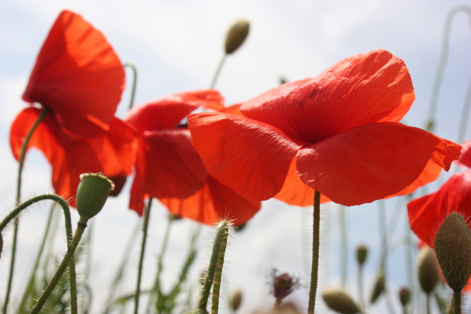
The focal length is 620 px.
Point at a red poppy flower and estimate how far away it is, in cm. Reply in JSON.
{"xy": [326, 138], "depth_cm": 18.6}
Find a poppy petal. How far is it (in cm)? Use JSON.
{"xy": [337, 98], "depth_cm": 18.1}
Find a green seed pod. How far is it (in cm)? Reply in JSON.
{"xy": [427, 269], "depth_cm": 22.7}
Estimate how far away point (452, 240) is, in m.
0.154
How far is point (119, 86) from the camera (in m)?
0.253
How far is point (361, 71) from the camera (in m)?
0.183
